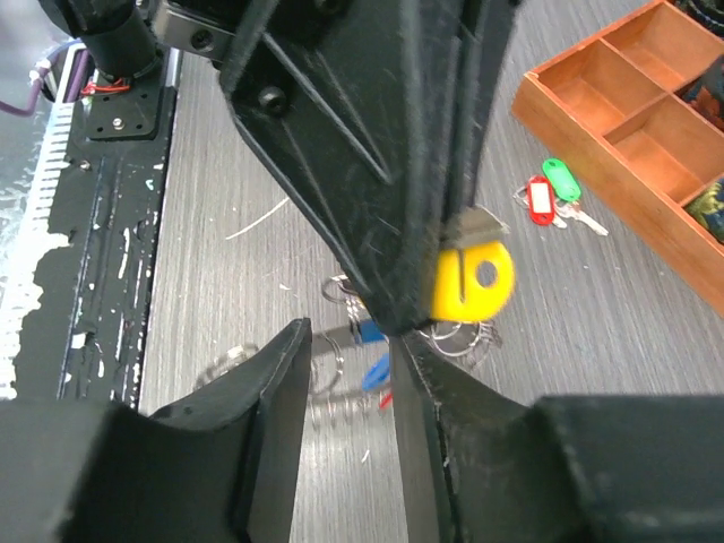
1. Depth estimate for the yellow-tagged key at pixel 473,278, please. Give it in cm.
About 9.8 cm
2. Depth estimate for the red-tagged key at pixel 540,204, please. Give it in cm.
About 39.8 cm
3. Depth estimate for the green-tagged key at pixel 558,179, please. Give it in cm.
About 40.7 cm
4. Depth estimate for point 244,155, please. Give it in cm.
About 43.6 cm
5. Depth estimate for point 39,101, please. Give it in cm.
About 46.9 cm
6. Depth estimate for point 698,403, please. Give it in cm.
About 3.5 cm
